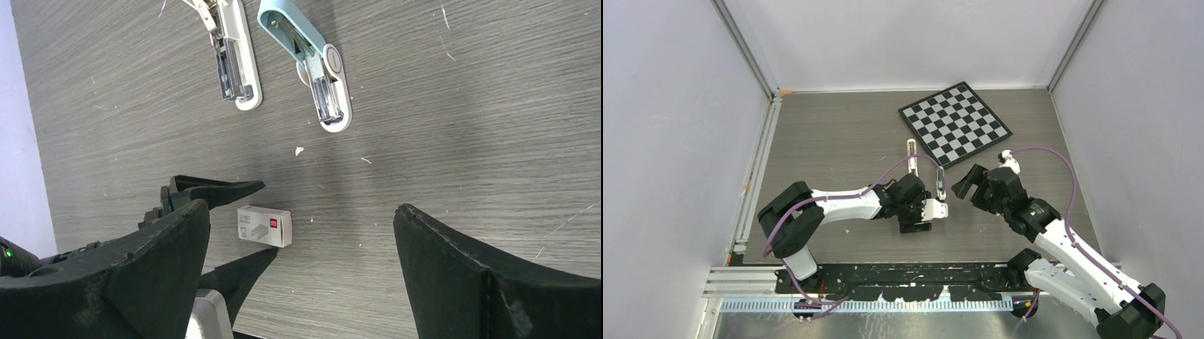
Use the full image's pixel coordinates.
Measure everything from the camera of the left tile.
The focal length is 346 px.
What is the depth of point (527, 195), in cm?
21.5
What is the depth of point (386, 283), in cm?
27.7
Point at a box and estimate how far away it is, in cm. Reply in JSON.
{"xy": [263, 225], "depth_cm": 32.0}
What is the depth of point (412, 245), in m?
0.123
